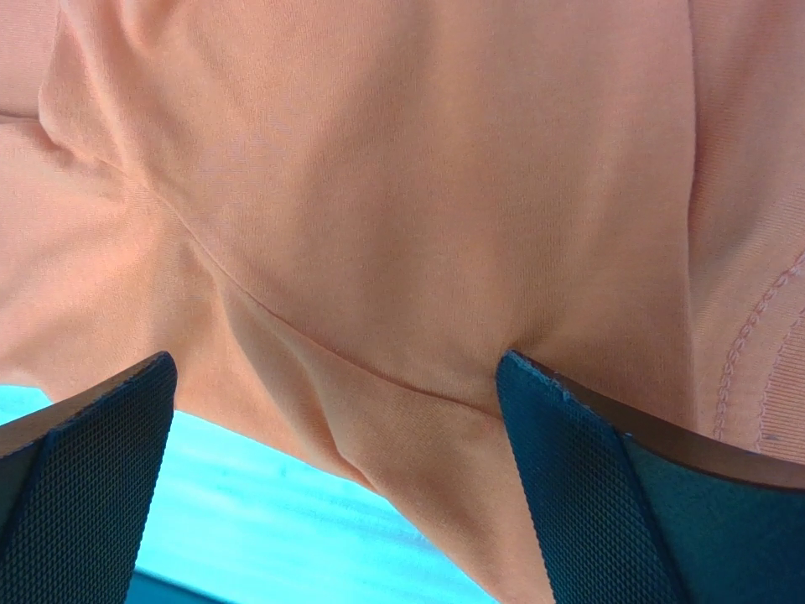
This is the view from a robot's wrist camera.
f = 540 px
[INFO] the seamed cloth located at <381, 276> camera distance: 6 inches.
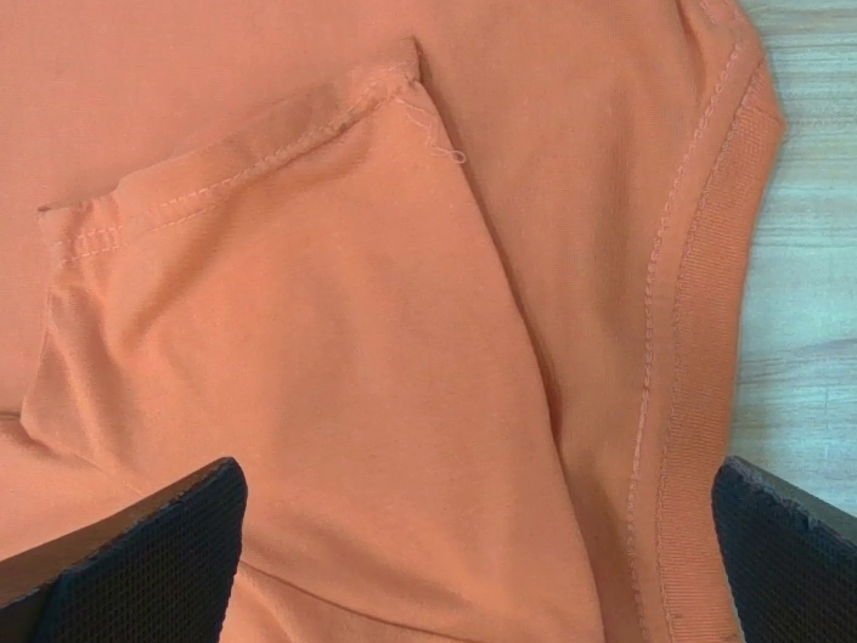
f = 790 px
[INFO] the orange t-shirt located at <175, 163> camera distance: 10 inches.
